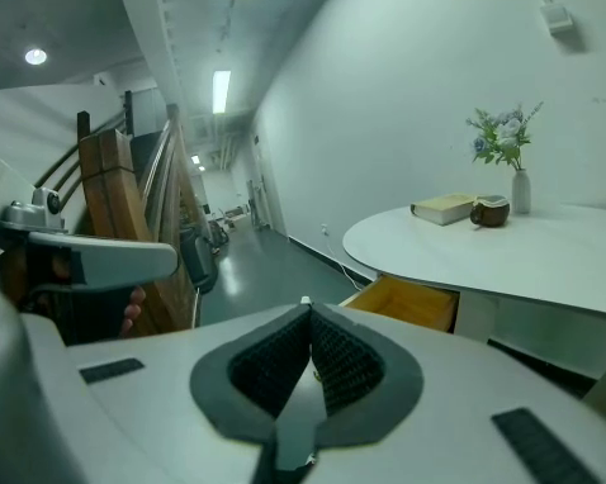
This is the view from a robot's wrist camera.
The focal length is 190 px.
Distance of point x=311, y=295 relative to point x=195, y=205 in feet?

I get 6.1 ft.

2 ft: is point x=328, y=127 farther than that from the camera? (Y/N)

Y.

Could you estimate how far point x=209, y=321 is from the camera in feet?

4.7 ft from the camera.

